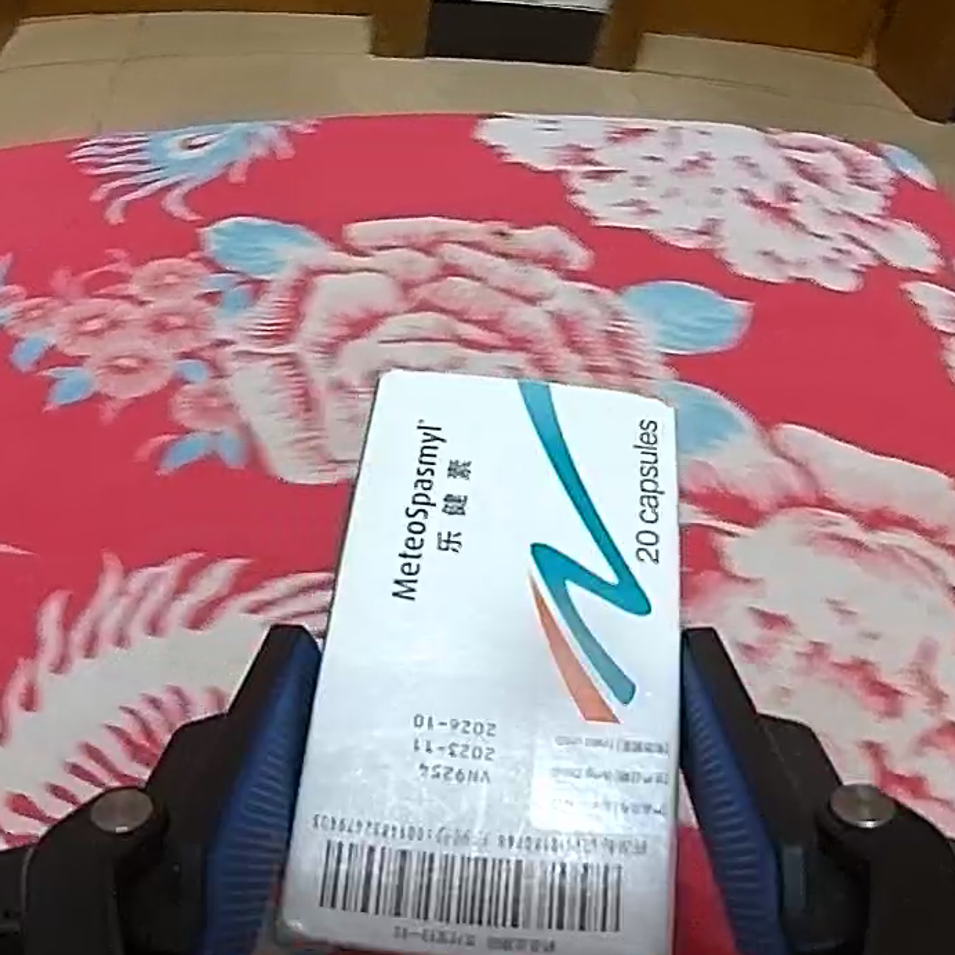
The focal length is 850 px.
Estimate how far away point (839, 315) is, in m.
0.263
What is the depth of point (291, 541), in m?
0.178
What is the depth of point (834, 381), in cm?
23.9
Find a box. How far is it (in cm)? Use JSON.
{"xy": [486, 783], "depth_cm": 10.1}
